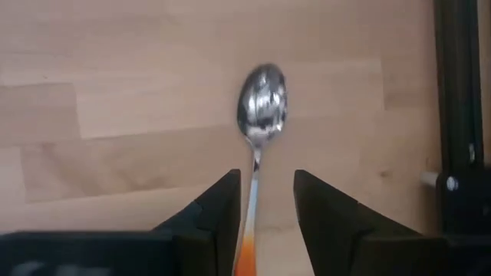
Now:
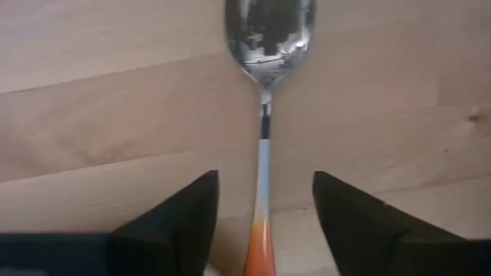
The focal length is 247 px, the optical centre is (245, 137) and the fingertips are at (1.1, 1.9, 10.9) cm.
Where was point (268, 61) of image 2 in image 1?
[260, 134]
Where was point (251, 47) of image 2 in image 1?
[250, 125]
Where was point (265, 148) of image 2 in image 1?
[255, 186]
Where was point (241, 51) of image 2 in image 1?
[245, 128]
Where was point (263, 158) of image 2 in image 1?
[253, 192]
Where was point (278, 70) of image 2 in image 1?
[266, 139]
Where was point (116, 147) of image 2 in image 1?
[156, 178]
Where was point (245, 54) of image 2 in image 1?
[247, 129]
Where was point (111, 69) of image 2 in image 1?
[163, 128]
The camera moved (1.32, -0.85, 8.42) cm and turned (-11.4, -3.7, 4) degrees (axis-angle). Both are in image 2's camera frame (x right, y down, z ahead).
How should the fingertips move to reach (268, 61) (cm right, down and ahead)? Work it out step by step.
Same point in image 1: (260, 134)
Lens distortion: small
Corrected for the turn = (260, 134) rotated by (11.4, 3.7, -4) degrees = (275, 82)
Disparity in y = 82 - 61 = 21 px
Pixels from centre = 82 - 137 = -55 px
Depth = (focal length × move down - pixels from centre × move ahead) / disparity = (247 × (-0.85) - (-55) × 8.42) / 21 = (-209.95 - (-463.1)) / 21 = 253.15 / 21 = 12.1 cm
Right of the camera = (x - centre x) × depth / focal length = (268 - 245) × 12.1 / 247 = 1.1 cm
Down from the camera = (y - centre y) × depth / focal length = (61 - 137) × 12.1 / 247 = -3.7 cm
Offset = (right, down, depth) - fingertips = (1.1, -3.7, 12.1) - (1.1, 1.9, 10.9) = (0.0, -5.6, 1.2) cm
Between the fingers? no
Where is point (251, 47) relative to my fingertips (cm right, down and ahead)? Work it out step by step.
Same point in image 1: (250, 125)
Lens distortion: small
Corrected for the turn = (250, 125) rotated by (11.4, 3.7, -4) degrees = (264, 74)
Disparity in y = 74 - 47 = 27 px
Pixels from centre = 74 - 137 = -63 px
Depth = (focal length × move down - pixels from centre × move ahead) / disparity = (247 × (-0.85) - (-63) × 8.42) / 27 = (-209.95 - (-530.46)) / 27 = 320.51 / 27 = 11.9 cm
Right of the camera = (x - centre x) × depth / focal length = (251 - 245) × 11.9 / 247 = 0.3 cm
Down from the camera = (y - centre y) × depth / focal length = (47 - 137) × 11.9 / 247 = -4.3 cm
Offset = (right, down, depth) - fingertips = (0.3, -4.3, 11.9) - (1.1, 1.9, 10.9) = (-0.8, -6.2, 1.0) cm
Between the fingers? no
